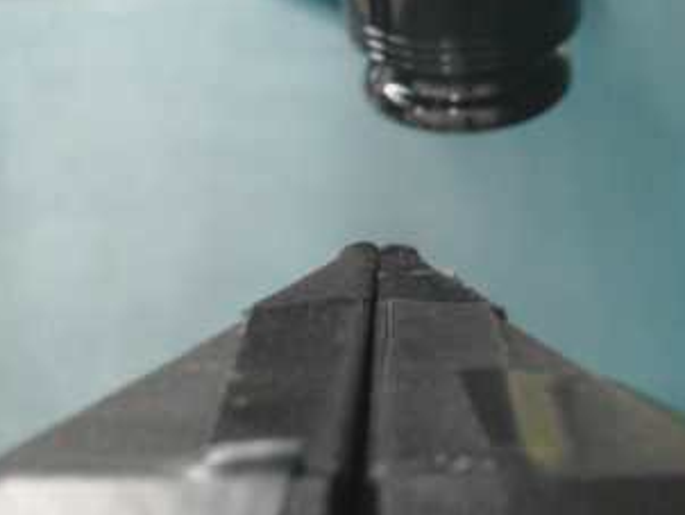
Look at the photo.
[request] Please verify whether the lens is less than 100 centimeters from point x=420, y=191.
(A) No (B) Yes
[reply] B
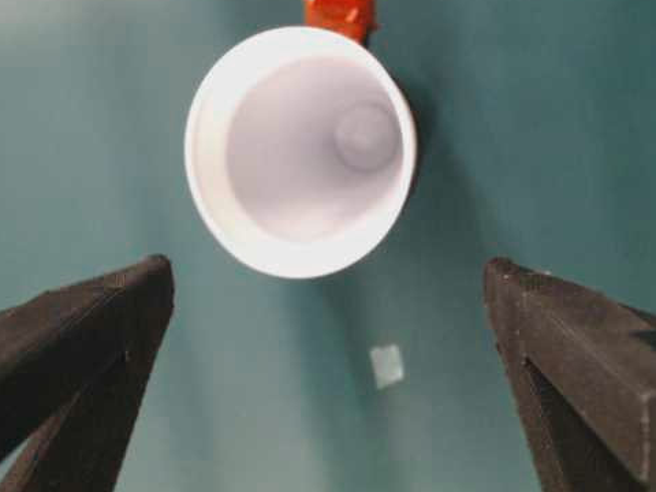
[request] Please verify whether the lens is less than 60 centimeters from point x=500, y=43.
(A) Yes (B) No
[reply] A
